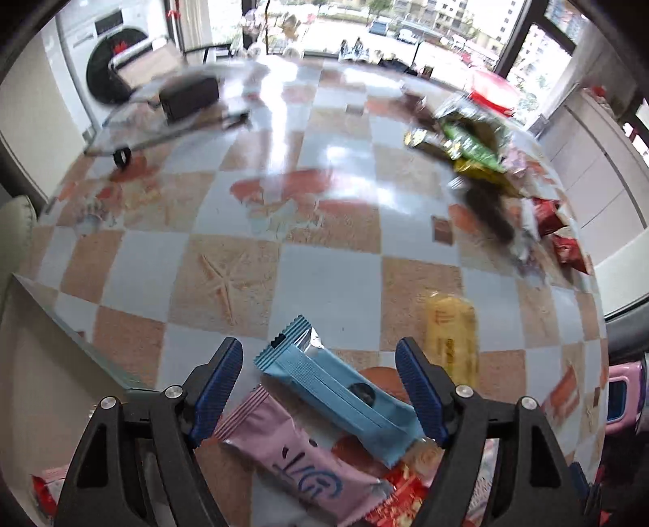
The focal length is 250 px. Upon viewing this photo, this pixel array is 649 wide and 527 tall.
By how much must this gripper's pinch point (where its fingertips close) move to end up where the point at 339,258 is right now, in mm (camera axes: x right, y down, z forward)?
(13, -46, 25)

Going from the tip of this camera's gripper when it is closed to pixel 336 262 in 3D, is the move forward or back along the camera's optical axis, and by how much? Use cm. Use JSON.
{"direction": "forward", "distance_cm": 2.4}

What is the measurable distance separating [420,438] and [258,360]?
103 millimetres

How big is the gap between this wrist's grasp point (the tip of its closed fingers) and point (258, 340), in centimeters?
3.3

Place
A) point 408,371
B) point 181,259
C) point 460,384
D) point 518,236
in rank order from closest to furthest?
point 408,371
point 460,384
point 181,259
point 518,236

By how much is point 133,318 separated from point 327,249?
136 millimetres

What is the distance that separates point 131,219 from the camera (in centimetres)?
15.5

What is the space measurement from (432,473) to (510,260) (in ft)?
0.587

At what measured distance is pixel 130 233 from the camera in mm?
150

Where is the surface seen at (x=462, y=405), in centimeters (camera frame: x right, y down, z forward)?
(4.7, 4.2, 6.3)

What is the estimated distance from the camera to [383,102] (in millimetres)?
250

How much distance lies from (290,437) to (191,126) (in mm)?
287

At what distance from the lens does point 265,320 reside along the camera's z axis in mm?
136

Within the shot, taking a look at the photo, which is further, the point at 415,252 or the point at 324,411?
the point at 415,252

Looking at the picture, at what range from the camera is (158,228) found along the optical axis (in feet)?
0.503

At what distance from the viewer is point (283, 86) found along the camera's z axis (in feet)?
0.814

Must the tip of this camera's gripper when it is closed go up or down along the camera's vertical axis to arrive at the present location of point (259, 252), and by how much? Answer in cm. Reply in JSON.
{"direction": "up", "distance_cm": 5.0}

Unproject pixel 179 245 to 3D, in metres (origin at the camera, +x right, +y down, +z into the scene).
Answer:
(-0.094, -0.021, 0.149)

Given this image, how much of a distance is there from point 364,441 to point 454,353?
70 millimetres

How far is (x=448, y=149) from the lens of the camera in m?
0.207

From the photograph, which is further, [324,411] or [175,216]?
[175,216]

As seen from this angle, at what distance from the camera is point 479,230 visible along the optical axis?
0.586ft

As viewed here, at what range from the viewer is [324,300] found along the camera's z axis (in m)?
0.144

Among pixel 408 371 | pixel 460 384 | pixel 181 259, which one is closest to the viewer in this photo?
pixel 408 371

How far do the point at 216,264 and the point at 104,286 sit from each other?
0.311ft

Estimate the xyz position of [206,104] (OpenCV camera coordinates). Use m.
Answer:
(-0.133, -0.205, 0.222)
